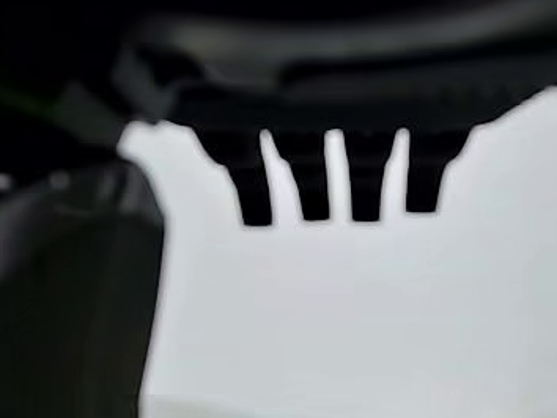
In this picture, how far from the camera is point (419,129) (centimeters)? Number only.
7.7
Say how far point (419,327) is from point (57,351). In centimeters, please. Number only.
82.0
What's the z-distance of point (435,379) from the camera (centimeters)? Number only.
77.7
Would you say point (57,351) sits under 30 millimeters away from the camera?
no
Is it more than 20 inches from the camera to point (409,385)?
yes
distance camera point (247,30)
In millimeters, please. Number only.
56
